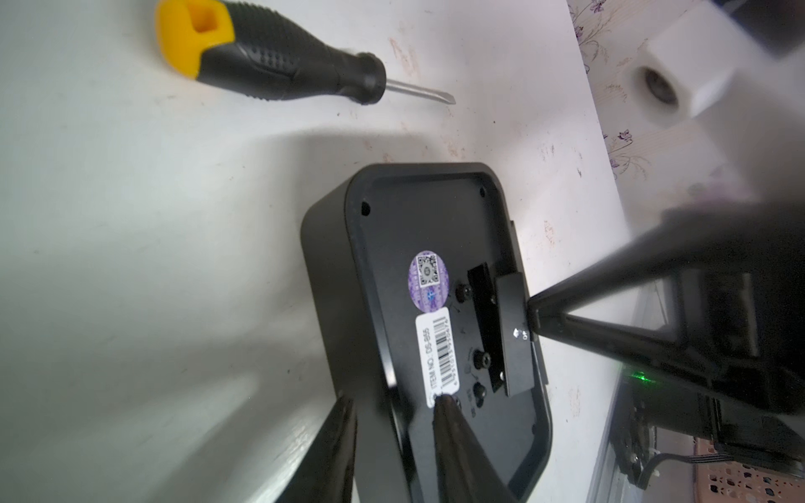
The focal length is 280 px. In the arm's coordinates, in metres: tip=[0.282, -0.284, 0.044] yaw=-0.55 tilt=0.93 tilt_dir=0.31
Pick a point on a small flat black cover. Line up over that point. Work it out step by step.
Small flat black cover: at (512, 340)
Where the gripper would land: (398, 407)
Error right in the picture ≈ 0.065 m
Error up in the picture ≈ 0.016 m
Picture right, in the arm's axes = (cos(yaw), sin(yaw)) = (cos(-0.55), sin(-0.55)) = (0.853, -0.523)
Picture up, in the arm's axes = (-sin(yaw), cos(yaw)) = (0.523, 0.853)
Move = error right · picture right + error up · picture up = 0.065 · (0.853, -0.523) + 0.016 · (0.523, 0.853) = (0.064, -0.020) m
Target = tip + move = (0.282, -0.284) + (0.064, -0.020) = (0.346, -0.304) m
Length of the move = √(0.064² + (-0.020)²) = 0.067 m
Already lined up (within 0.02 m)? 0.067 ≥ 0.02, so no
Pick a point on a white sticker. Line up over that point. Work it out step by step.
White sticker: at (437, 351)
Where the gripper would land: (398, 407)
Error right in the picture ≈ 0.020 m
Error up in the picture ≈ 0.015 m
Picture right, in the arm's axes = (cos(yaw), sin(yaw)) = (cos(-0.55), sin(-0.55)) = (0.853, -0.523)
Picture up, in the arm's axes = (-sin(yaw), cos(yaw)) = (0.523, 0.853)
Move = error right · picture right + error up · picture up = 0.020 · (0.853, -0.523) + 0.015 · (0.523, 0.853) = (0.025, 0.002) m
Target = tip + move = (0.282, -0.284) + (0.025, 0.002) = (0.307, -0.282) m
Length of the move = √(0.025² + 0.002²) = 0.025 m
Already lined up (within 0.02 m)? 0.025 ≥ 0.02, so no
